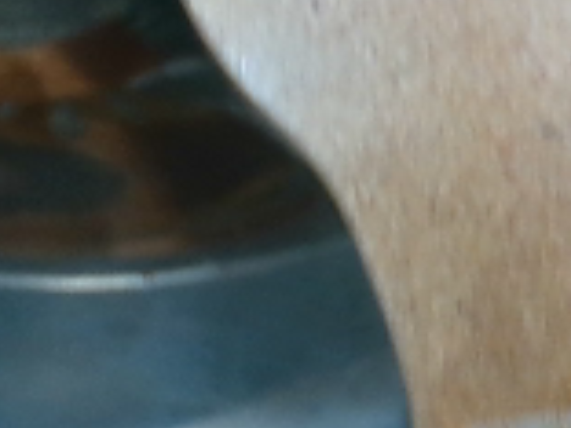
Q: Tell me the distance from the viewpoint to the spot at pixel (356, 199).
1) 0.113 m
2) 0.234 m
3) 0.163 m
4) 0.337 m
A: 2)
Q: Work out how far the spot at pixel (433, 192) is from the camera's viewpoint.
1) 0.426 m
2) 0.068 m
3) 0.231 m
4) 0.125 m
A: 3)
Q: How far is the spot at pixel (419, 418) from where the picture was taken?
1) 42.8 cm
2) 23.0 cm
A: 2)
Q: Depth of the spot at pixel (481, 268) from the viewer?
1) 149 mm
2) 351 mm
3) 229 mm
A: 3)
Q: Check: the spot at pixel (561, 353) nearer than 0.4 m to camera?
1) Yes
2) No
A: 1)
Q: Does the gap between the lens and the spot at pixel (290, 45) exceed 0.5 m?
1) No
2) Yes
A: 1)
